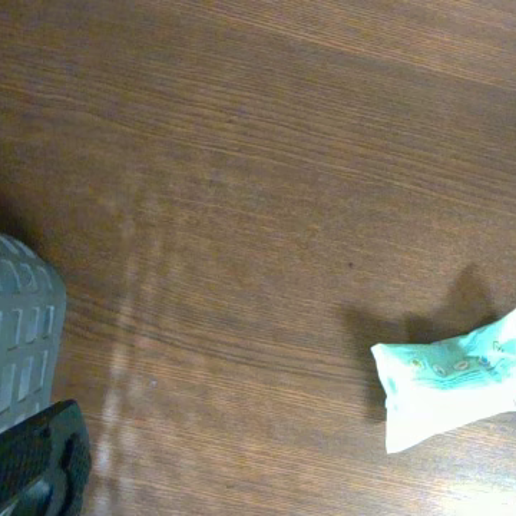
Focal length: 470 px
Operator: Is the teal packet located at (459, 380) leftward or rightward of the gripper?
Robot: right
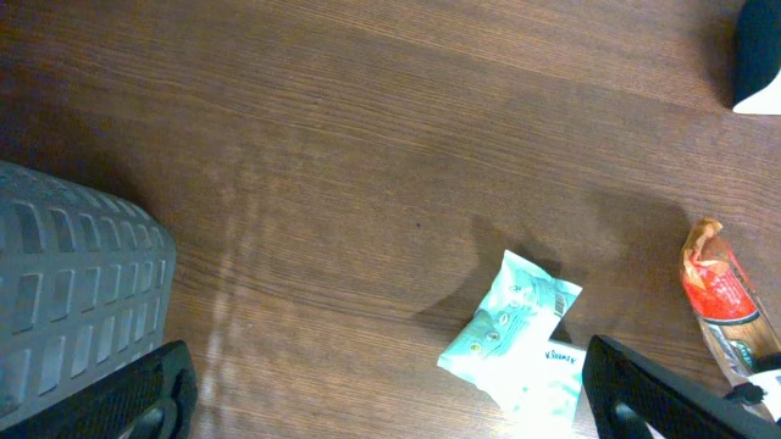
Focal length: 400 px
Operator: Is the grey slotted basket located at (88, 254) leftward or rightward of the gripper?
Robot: left
